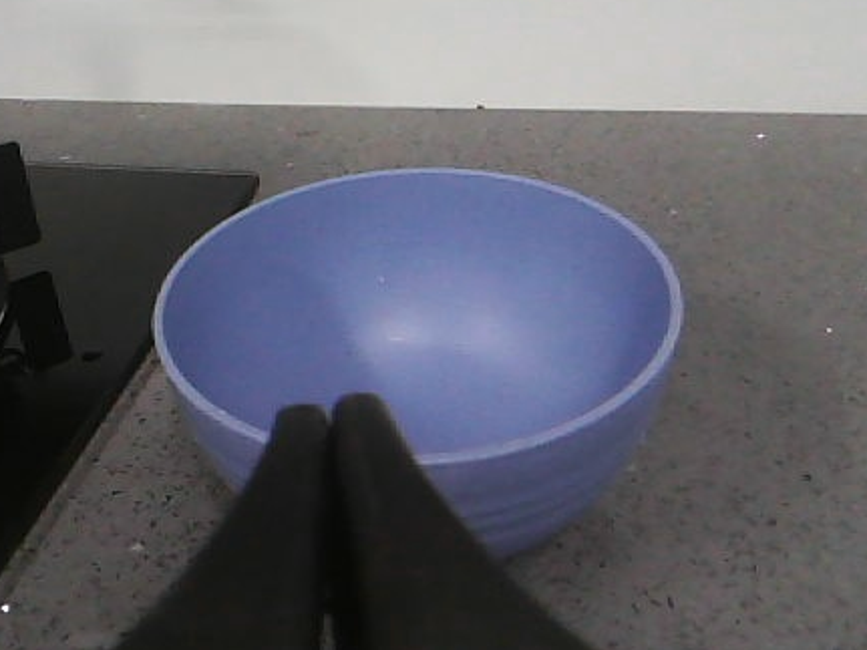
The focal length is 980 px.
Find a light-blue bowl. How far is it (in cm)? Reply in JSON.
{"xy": [421, 329], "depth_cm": 34.6}
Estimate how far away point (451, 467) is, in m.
0.220
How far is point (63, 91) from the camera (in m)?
0.639
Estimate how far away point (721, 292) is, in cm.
39.3
